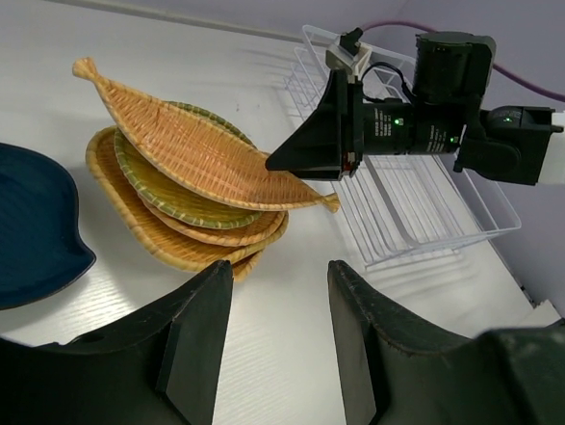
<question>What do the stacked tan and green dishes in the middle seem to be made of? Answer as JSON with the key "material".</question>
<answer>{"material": "woven wicker or straw"}</answer>
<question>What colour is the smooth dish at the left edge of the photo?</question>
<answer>Dark blue</answer>
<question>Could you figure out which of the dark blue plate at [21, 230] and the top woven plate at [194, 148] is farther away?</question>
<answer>The top woven plate.</answer>
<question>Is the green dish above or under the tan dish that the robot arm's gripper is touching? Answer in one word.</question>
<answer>Under</answer>
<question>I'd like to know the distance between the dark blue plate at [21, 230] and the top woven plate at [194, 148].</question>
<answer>Approximately 18.0 cm.</answer>
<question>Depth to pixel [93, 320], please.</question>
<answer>Approximately 34.3 cm.</answer>
